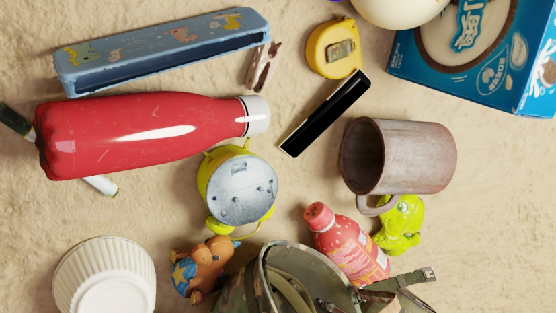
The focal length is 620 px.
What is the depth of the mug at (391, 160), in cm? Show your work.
Opposite edges: (338, 163), (457, 163)
Physical span across the view ≈ 14.0 cm
Span in the image = 457 - 338 = 119 px
Distance = focal length × physical span / span in the image = 620 × 14.0 / 119 = 72.9 cm
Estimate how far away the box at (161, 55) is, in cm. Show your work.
Opposite edges: (58, 75), (267, 22)
Physical span across the view ≈ 20.6 cm
Span in the image = √((267 - 58)² + (75 - 22)²) = 216 px
Distance = focal length × physical span / span in the image = 620 × 20.6 / 216 = 59.1 cm
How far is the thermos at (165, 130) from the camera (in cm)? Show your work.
Opposite edges: (34, 144), (270, 111)
Physical span across the view ≈ 23.6 cm
Span in the image = √((270 - 34)² + (144 - 111)²) = 238 px
Distance = focal length × physical span / span in the image = 620 × 23.6 / 238 = 61.5 cm
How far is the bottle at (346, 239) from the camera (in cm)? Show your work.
Opposite edges: (307, 206), (381, 280)
Physical span across the view ≈ 12.9 cm
Span in the image = √((381 - 307)² + (280 - 206)²) = 105 px
Distance = focal length × physical span / span in the image = 620 × 12.9 / 105 = 76.2 cm
